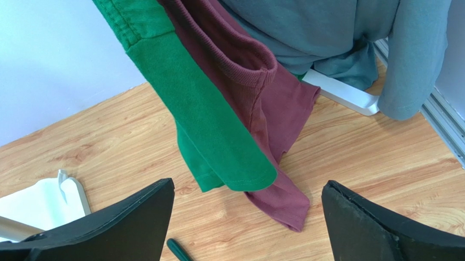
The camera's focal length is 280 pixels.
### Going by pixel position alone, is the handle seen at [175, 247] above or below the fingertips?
Below

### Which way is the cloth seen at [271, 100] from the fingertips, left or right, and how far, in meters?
Right by 0.038m

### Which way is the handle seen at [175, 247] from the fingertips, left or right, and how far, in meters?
Left by 0.114m

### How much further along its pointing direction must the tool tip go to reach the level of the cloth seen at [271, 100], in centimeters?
About 27.1cm

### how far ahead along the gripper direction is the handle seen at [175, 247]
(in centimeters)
About 8.5cm

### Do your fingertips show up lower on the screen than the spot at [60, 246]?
No

